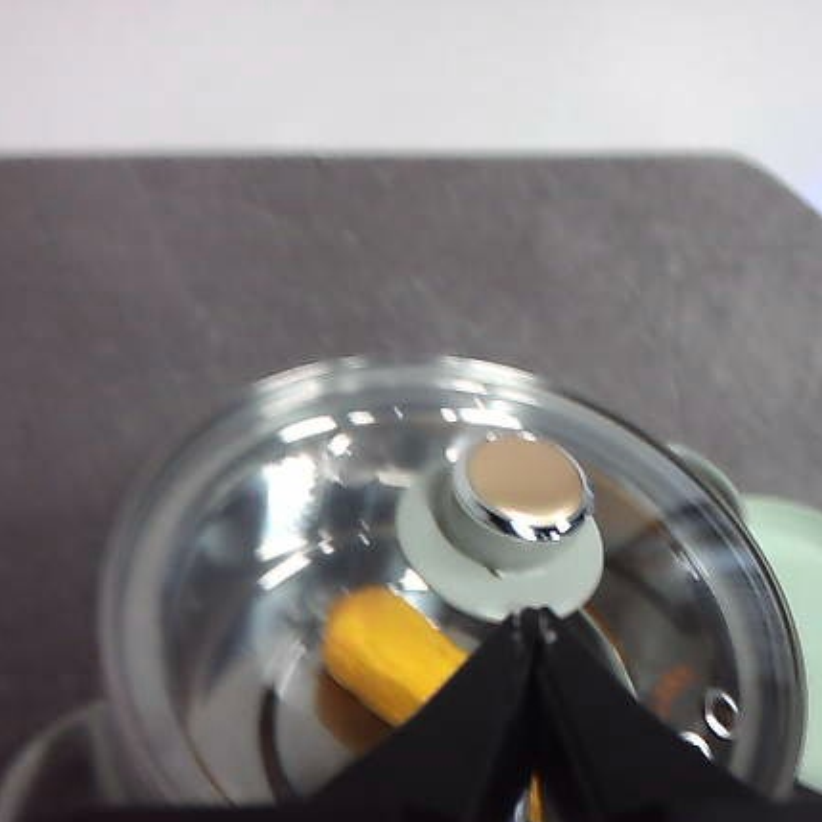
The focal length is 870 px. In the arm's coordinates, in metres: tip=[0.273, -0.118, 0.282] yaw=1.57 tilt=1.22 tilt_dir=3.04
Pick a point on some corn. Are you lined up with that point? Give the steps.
Corn: at (393, 654)
Spot straight below the gripper: below the image
Gap right in the image ≈ -0.009 m
Gap up in the image ≈ 0.103 m
Image right, in the arm's axes = (cos(yaw), sin(yaw)) = (cos(1.57), sin(1.57)) = (0.001, 1.000)
Image up, in the arm's axes = (-sin(yaw), cos(yaw)) = (-1.000, 0.001)
Move = gap right * image right + gap up * image up = -0.009 * (0.001, 1.000) + 0.103 * (-1.000, 0.001) = (-0.103, -0.009) m
Target = tip + move = (0.273, -0.118) + (-0.103, -0.009) = (0.170, -0.127) m
Length of the move = sqrt((-0.103)^2 + (-0.009)^2) = 0.103 m
Lined up (within 0.02 m)? 0.103 >= 0.02, so no
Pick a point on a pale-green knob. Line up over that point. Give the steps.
Pale-green knob: at (514, 502)
Spot straight below the gripper: below the image
Gap right in the image ≈ 0.016 m
Gap up in the image ≈ 0.110 m
Image right, in the arm's axes = (cos(yaw), sin(yaw)) = (cos(1.57), sin(1.57)) = (0.001, 1.000)
Image up, in the arm's axes = (-sin(yaw), cos(yaw)) = (-1.000, 0.001)
Move = gap right * image right + gap up * image up = 0.016 * (0.001, 1.000) + 0.110 * (-1.000, 0.001) = (-0.110, 0.016) m
Target = tip + move = (0.273, -0.118) + (-0.110, 0.016) = (0.163, -0.102) m
Length of the move = sqrt((-0.110)^2 + 0.016^2) = 0.111 m
Already lined up (within 0.02 m)? 0.111 >= 0.02, so no
